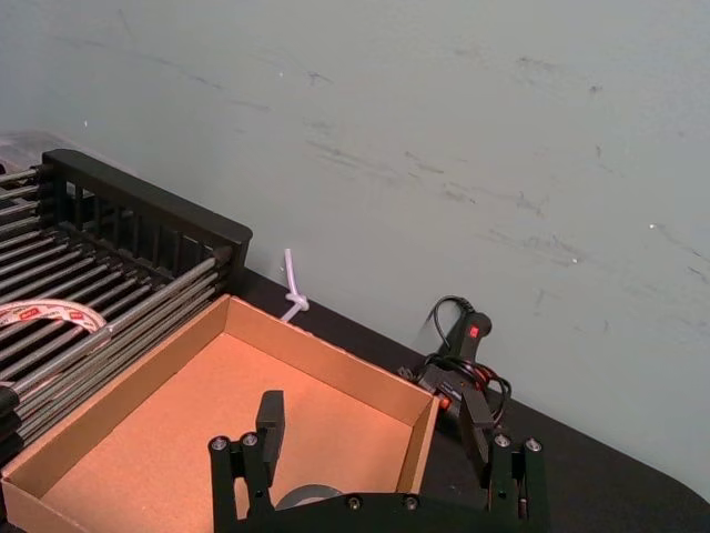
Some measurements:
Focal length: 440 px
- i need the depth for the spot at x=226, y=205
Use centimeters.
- roughly 48.3 centimeters
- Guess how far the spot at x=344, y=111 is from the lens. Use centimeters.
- roughly 39.8 centimeters
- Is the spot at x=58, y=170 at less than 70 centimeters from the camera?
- yep
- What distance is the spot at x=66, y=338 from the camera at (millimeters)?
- roughly 325 millimeters
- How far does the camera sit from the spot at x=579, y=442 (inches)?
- roughly 16.4 inches
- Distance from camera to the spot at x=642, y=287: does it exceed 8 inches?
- yep
